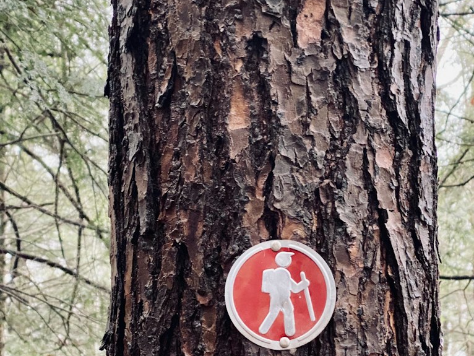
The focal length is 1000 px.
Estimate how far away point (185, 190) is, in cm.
92.8
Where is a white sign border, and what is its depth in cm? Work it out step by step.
Pixel: (318, 322)
Edges: (265, 242), (298, 347)
Span in pixels = sqrt((298 - 265)^2 + (347 - 242)^2) = 110 px
Real span: about 10.0 cm
Distance from the camera = focal length * real span / span in pixels = 1000 * 10.0 / 110 = 90.9 cm
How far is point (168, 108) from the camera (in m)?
0.945
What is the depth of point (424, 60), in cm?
99.8
